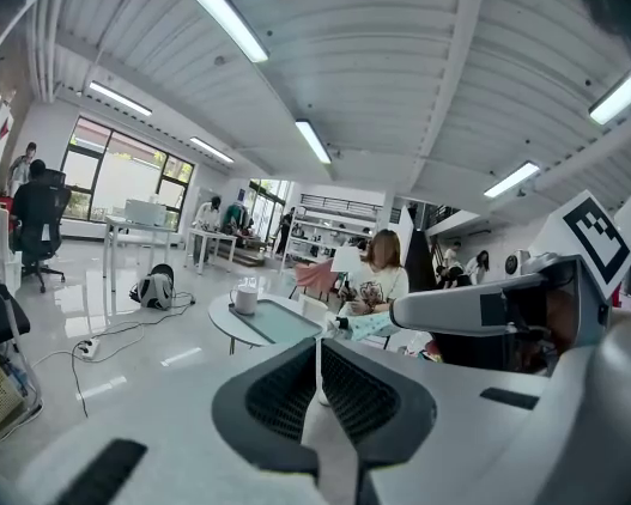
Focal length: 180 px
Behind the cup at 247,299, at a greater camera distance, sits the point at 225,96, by 1.41 m.
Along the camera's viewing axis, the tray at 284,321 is 0.69 m out.
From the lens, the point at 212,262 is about 3.71 m away.
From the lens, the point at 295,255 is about 4.31 m away.
